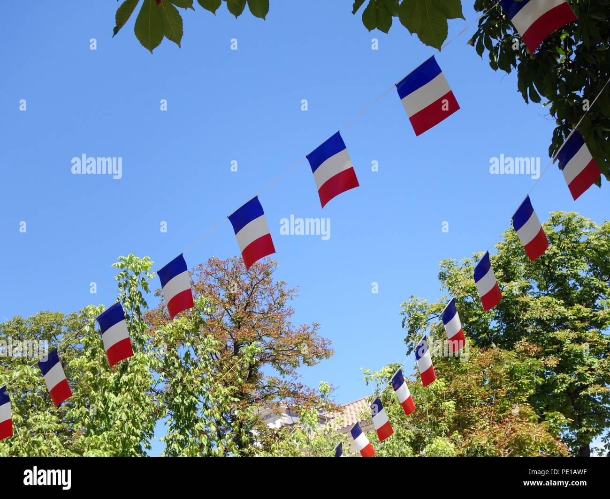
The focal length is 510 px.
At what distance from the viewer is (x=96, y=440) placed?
8703mm

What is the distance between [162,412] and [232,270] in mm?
8312

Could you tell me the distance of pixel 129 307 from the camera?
1041 cm

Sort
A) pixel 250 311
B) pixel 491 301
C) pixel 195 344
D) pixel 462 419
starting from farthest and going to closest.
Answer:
pixel 250 311, pixel 462 419, pixel 195 344, pixel 491 301

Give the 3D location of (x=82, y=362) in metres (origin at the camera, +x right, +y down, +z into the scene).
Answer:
(-4.29, 2.19, 9.82)

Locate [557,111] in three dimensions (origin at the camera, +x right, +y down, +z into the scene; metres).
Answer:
(2.57, -1.41, 5.18)

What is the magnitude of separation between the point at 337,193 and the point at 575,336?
17541 mm

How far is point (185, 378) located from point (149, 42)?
9.47m

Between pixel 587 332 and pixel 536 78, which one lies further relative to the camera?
pixel 587 332

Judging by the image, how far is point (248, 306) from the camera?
20.2 m

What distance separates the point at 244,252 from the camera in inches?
239

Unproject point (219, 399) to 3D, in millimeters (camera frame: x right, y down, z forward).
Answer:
(-2145, 3782, 12805)

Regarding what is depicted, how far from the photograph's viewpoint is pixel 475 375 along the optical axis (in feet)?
56.8

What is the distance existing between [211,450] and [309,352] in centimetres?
958

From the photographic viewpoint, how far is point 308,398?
18984mm

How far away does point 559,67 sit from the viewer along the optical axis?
18.4 ft

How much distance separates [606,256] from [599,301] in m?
2.08

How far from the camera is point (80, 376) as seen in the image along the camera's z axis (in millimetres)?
10711

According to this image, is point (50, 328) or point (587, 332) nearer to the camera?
point (587, 332)

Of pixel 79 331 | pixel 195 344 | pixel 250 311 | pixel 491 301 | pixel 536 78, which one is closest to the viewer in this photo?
pixel 536 78

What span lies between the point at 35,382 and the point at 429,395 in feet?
37.4

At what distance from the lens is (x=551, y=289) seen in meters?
21.7

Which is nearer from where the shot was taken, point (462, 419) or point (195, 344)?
point (195, 344)
